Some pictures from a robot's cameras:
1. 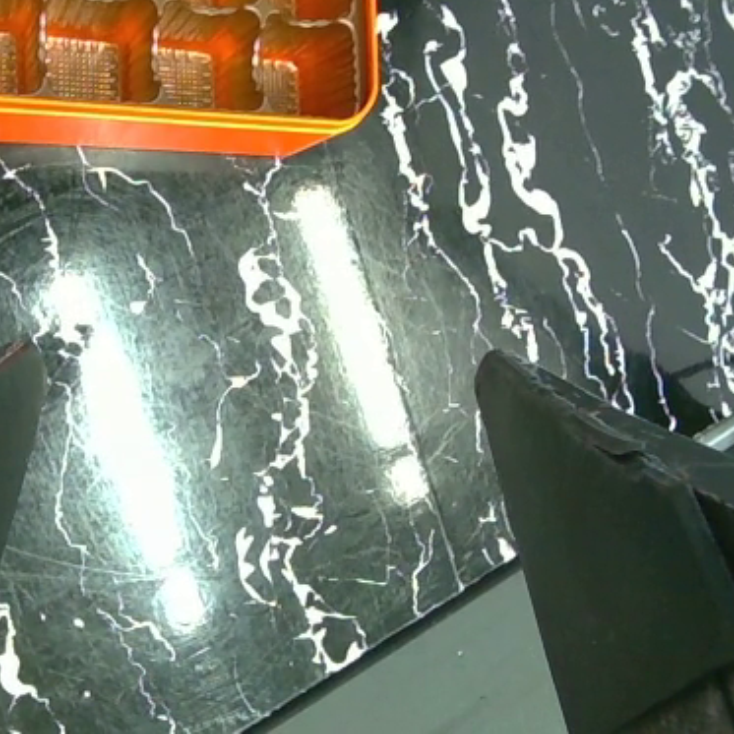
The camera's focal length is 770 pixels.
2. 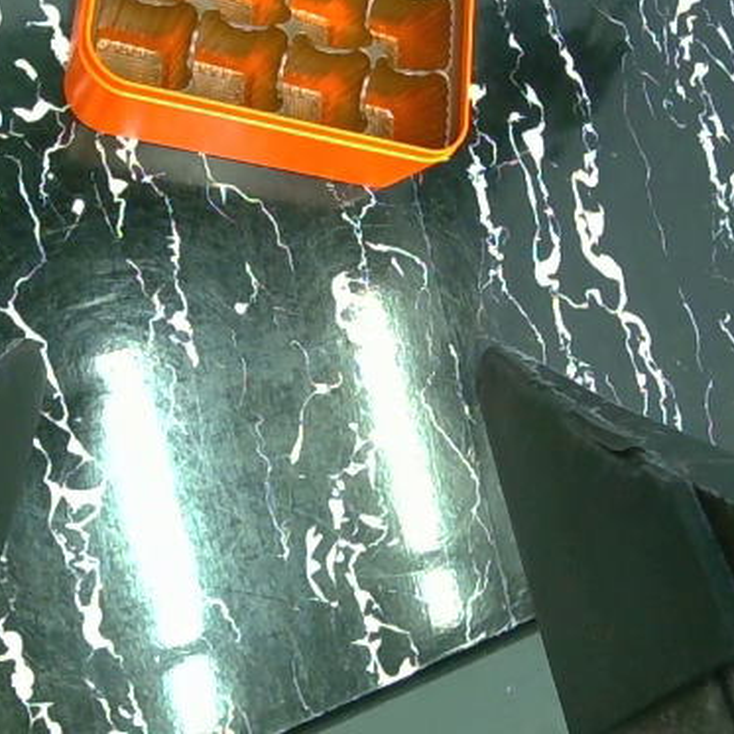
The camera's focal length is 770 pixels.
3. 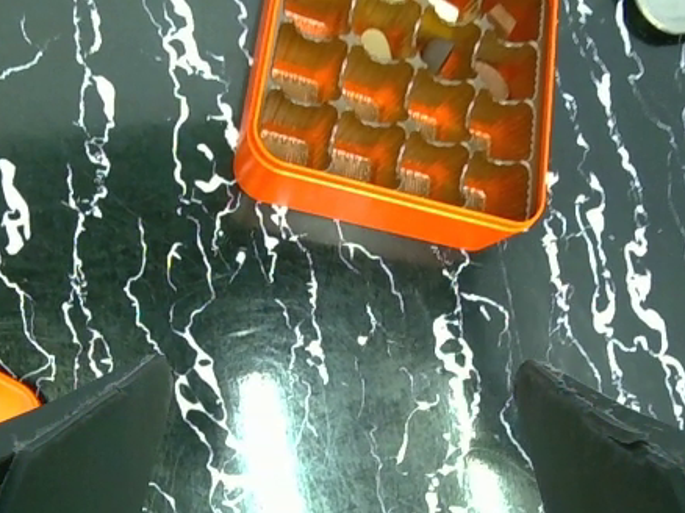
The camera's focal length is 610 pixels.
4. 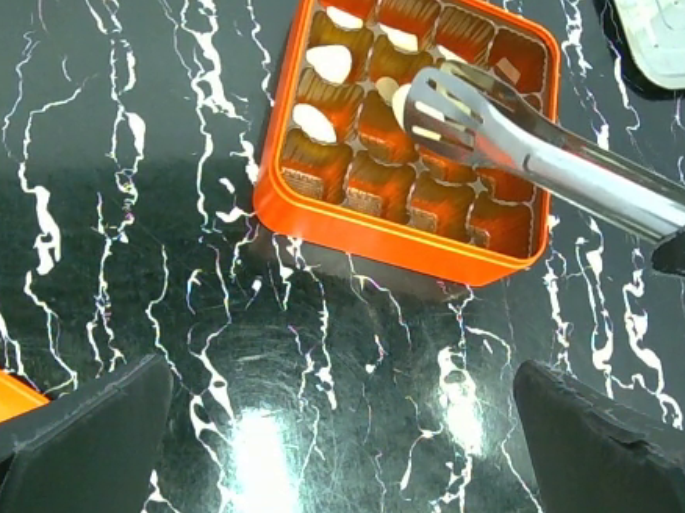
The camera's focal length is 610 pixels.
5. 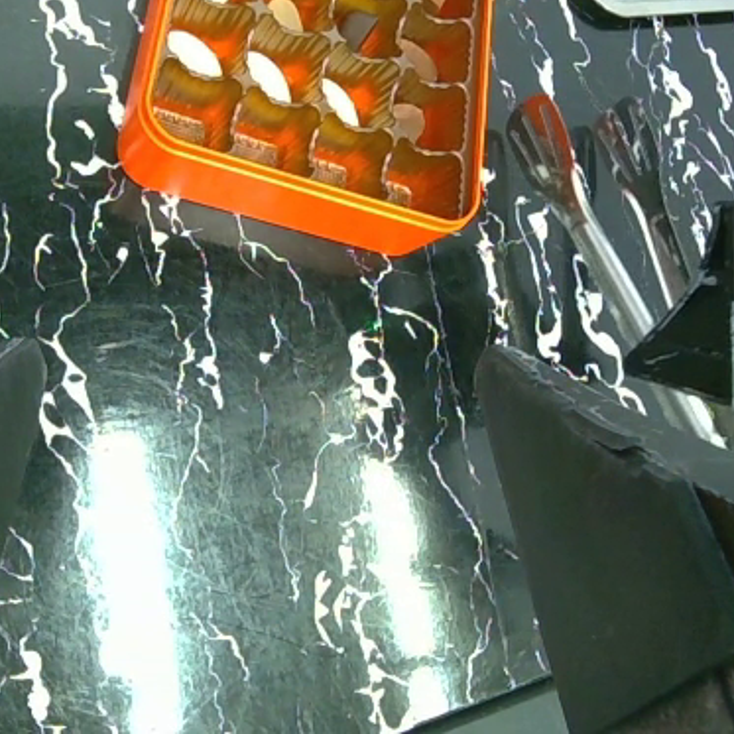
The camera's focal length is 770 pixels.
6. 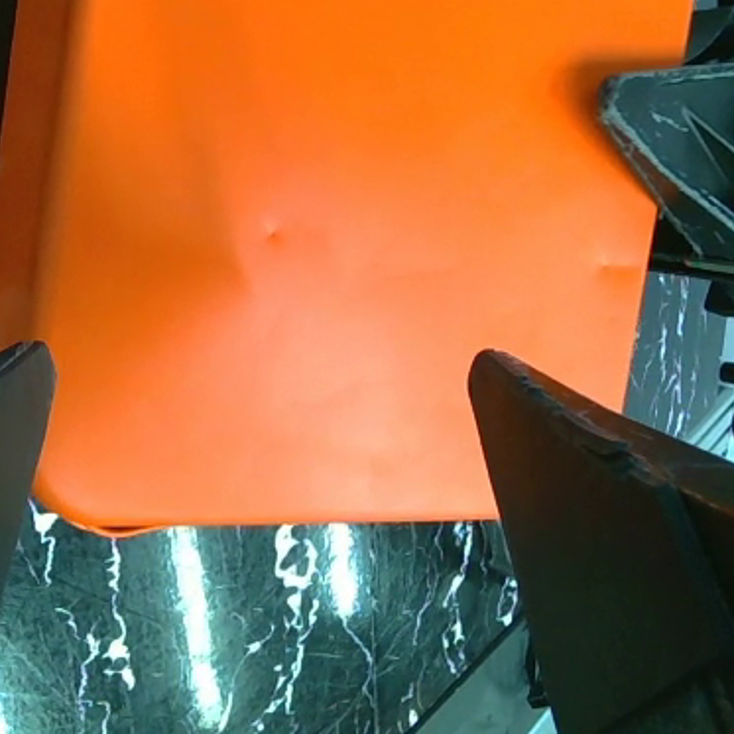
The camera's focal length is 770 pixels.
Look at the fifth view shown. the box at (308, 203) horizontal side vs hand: Right
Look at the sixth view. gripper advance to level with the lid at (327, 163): 6.1 centimeters
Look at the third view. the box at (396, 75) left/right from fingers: Right: 2.9 centimeters
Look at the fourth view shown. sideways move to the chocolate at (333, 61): Left: 1.1 centimeters
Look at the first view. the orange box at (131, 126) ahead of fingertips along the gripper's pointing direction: 14.7 centimeters
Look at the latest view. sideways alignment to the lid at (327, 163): Right: 1.6 centimeters
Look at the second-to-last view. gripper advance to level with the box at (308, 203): 19.2 centimeters
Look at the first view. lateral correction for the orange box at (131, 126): Left
